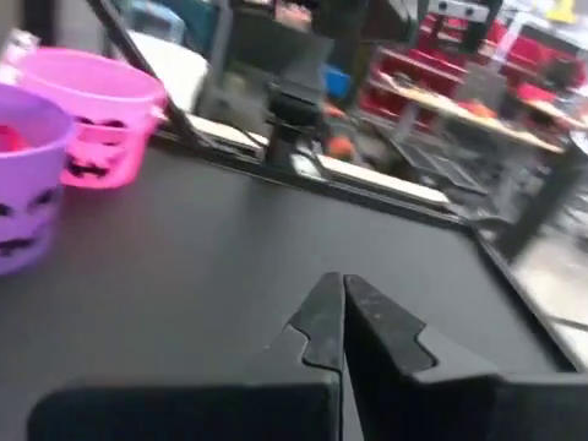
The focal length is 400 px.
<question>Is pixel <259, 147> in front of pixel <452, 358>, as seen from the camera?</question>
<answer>no</answer>
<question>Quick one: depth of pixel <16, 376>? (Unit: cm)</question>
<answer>26.1</answer>
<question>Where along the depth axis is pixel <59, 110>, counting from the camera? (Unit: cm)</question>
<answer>35.0</answer>
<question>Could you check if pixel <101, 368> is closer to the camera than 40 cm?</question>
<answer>yes</answer>
